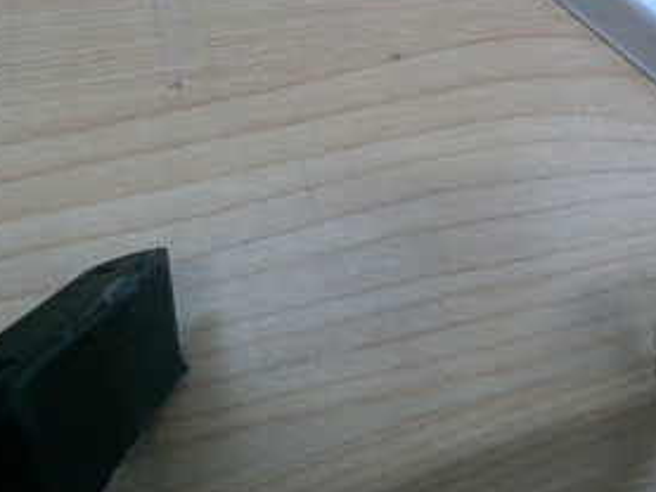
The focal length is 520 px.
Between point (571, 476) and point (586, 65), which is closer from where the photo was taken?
point (571, 476)

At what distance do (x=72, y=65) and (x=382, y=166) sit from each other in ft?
0.273

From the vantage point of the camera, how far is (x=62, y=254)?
0.363ft

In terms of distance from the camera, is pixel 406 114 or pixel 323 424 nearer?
pixel 323 424

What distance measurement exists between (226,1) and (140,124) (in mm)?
45

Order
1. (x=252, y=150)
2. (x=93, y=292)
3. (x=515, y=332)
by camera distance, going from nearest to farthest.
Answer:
(x=93, y=292), (x=515, y=332), (x=252, y=150)

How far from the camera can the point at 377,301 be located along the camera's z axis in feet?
0.332

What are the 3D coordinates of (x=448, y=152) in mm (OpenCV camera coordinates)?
(28, -21, 116)

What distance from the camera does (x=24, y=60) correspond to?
0.136 metres

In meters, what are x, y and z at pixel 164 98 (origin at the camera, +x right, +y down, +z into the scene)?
(-0.039, -0.036, 0.128)

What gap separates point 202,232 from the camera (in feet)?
0.363

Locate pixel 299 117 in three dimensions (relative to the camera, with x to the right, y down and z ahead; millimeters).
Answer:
(-6, -30, 123)

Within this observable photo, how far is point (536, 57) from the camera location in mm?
127

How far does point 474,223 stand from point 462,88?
38mm

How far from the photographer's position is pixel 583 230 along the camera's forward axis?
0.345 feet

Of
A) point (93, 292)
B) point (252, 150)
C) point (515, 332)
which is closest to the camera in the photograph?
point (93, 292)

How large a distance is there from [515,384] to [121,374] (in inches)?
2.61

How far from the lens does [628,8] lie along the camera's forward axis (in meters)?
0.123

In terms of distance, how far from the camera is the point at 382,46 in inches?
5.19

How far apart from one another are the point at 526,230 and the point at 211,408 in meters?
0.072

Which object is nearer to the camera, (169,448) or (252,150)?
(169,448)

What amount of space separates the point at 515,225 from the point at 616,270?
0.88 inches

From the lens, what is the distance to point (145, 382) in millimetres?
79
